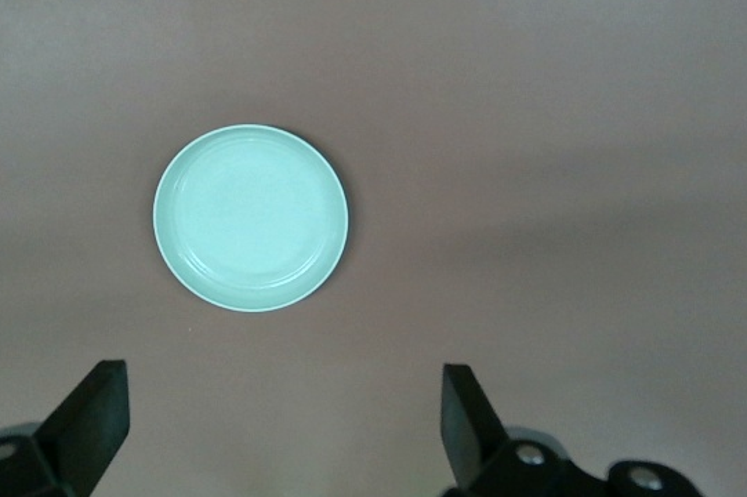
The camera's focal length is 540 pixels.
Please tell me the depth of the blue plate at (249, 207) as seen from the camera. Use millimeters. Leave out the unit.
564

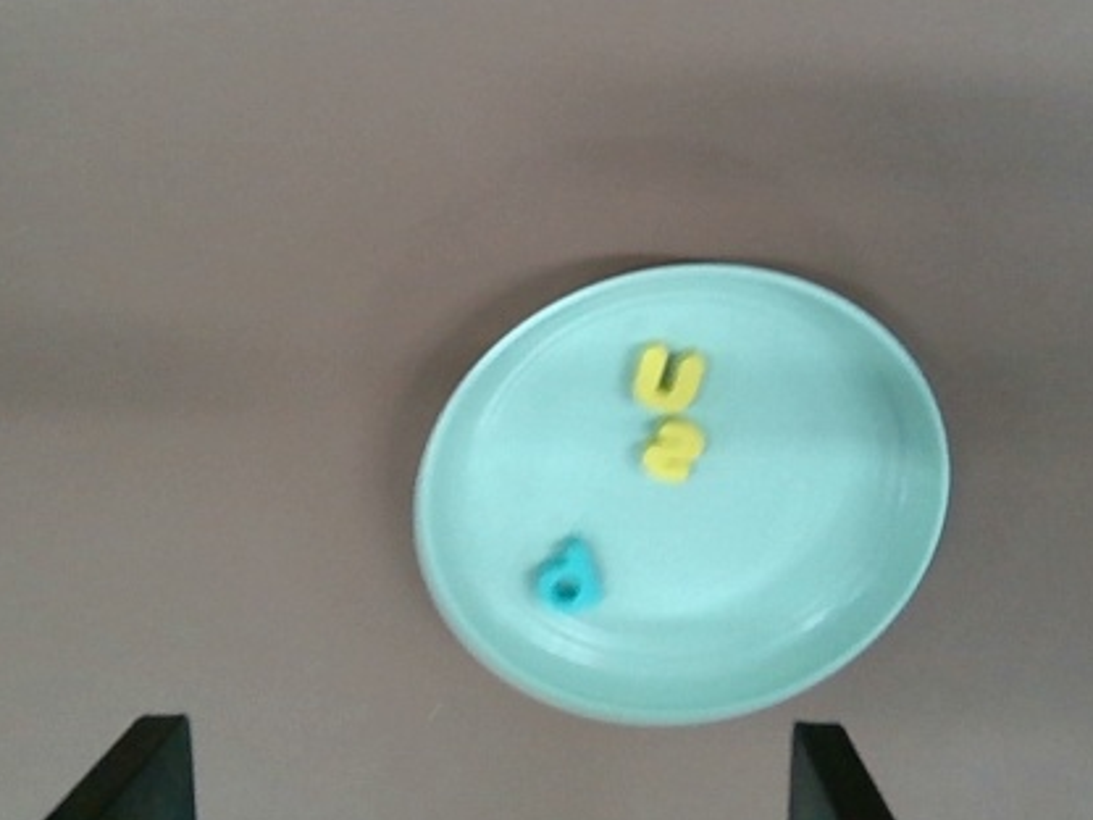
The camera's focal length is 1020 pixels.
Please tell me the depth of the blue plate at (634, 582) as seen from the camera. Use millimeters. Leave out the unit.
419

